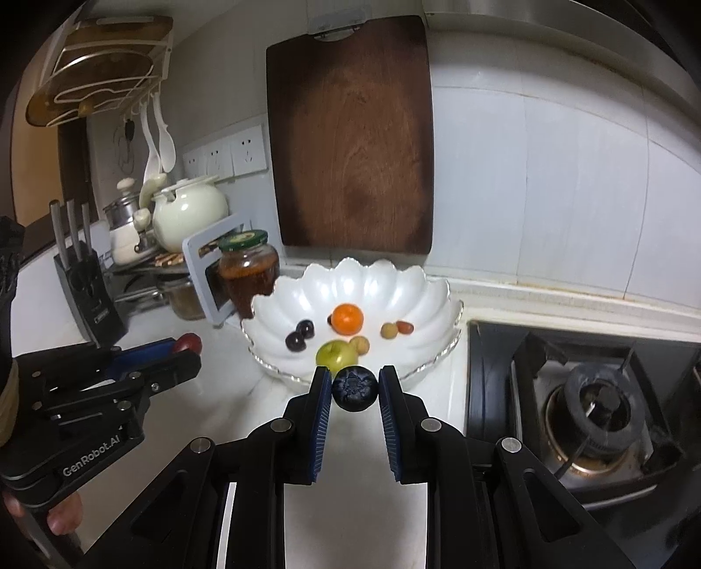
For this image, determine the depth of the spot at pixel 153,393. [m] Round it. Just the number.
Answer:
0.11
Is the spot at pixel 166,242 more remote from the camera than the spot at pixel 458,163?
Answer:
yes
At what distance from the camera does the spot at pixel 249,338 appear? [m] Round it. Just the number.
Answer:
0.31
In terms of distance to the camera, which is greater: the spot at pixel 474,195 or the spot at pixel 365,279?
Answer:
spot at pixel 365,279
Quick one: depth of the spot at pixel 277,326? [m] Round it. Just the number.
Answer:
0.38
